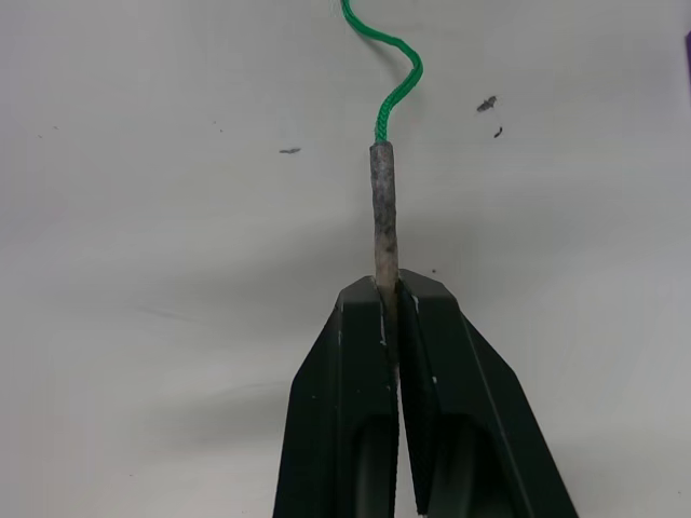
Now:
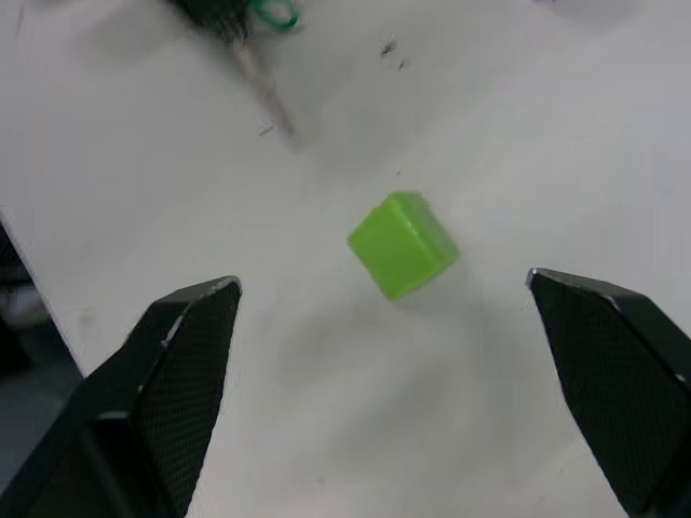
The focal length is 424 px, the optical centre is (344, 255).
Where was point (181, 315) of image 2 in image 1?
on the gripper
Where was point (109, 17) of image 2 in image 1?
out of view
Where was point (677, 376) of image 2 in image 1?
on the gripper
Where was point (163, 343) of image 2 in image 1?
on the gripper
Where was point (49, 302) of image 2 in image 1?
out of view
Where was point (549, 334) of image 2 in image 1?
on the gripper
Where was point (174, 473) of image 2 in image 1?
on the gripper
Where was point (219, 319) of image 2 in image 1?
on the gripper
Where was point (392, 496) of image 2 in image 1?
out of view
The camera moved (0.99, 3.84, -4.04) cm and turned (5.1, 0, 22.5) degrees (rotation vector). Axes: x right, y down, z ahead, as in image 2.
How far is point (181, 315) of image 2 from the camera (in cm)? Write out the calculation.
Same point in image 1: it moves with the camera, so can't triangulate
Depth ≈ 7.0 cm
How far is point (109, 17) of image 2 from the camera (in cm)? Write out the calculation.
Same point in image 1: out of view, so can't triangulate
Depth ≈ 18.1 cm
